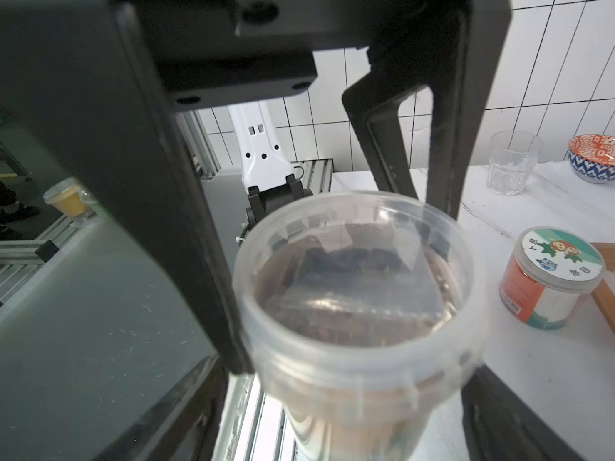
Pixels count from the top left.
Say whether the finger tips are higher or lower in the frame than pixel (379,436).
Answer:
higher
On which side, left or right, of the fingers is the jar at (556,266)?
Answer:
right
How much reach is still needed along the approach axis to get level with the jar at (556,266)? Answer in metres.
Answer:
0.189
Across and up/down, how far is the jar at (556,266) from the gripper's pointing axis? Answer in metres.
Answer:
right: 0.235, down: 0.100
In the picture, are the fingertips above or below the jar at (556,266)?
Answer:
below
